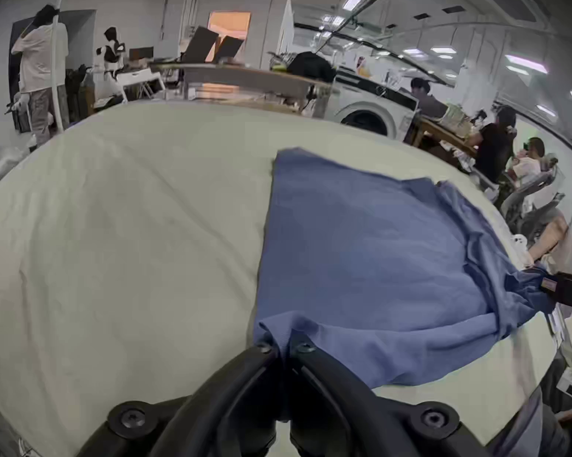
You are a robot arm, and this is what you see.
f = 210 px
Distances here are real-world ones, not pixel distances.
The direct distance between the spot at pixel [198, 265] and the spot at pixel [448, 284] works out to 12.0 inches.
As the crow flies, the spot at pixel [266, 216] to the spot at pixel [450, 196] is 17.4 inches.
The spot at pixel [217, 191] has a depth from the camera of 11.1 inches.
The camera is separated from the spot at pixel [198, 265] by 7.5 inches.
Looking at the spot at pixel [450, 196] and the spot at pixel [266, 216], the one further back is the spot at pixel [450, 196].
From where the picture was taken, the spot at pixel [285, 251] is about 8.8 inches away.
